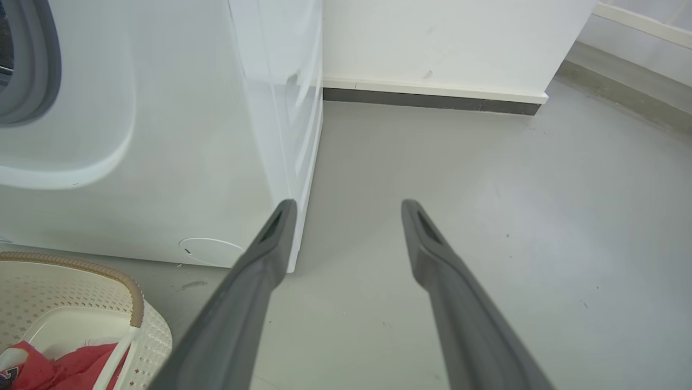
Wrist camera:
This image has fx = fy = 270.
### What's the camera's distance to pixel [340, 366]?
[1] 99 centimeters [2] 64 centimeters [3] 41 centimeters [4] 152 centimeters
3

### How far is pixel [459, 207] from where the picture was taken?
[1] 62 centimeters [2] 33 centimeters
1

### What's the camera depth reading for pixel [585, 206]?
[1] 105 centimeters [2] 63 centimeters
2

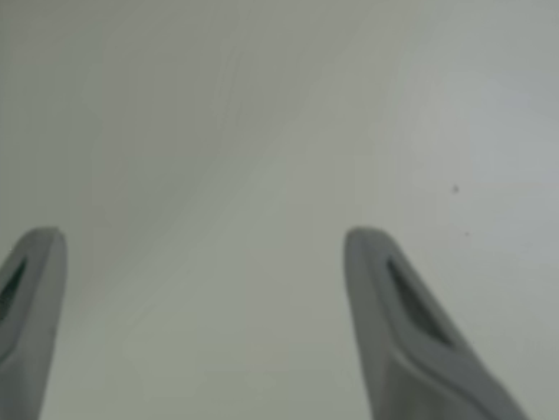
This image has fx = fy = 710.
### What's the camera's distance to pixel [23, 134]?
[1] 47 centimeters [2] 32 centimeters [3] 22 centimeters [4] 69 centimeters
4

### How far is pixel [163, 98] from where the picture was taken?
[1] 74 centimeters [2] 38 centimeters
1

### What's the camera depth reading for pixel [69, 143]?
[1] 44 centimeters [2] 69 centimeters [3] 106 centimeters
2

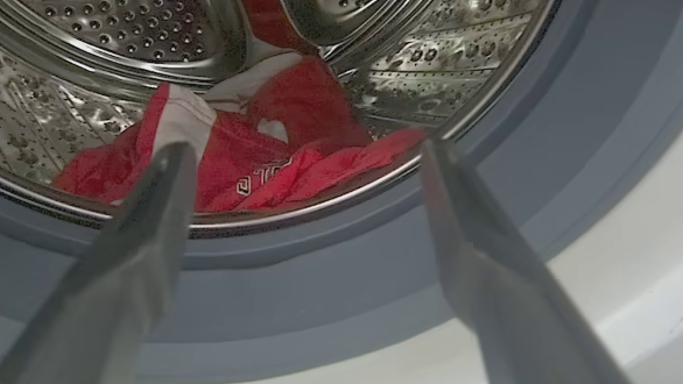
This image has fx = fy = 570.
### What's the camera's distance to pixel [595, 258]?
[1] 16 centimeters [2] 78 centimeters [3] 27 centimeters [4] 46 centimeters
3

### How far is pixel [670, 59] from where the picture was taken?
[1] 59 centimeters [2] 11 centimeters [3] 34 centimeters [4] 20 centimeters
4

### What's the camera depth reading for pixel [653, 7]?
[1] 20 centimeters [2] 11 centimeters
1

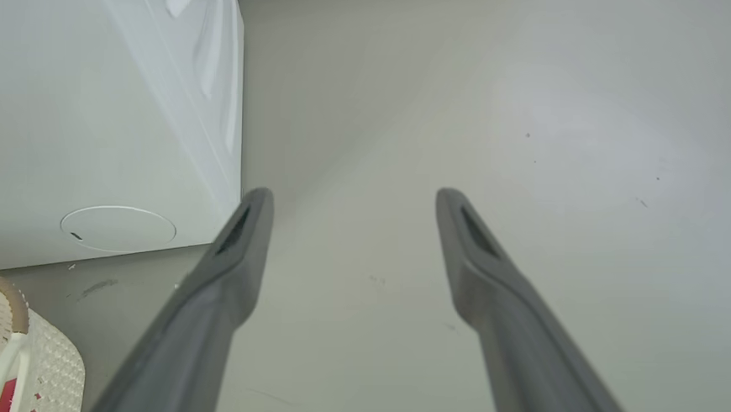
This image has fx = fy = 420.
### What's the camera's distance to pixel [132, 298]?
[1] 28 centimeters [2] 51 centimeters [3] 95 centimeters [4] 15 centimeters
2

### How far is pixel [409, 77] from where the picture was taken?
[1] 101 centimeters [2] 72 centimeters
2

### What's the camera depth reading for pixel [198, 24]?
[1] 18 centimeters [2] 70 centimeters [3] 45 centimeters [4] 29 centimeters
3

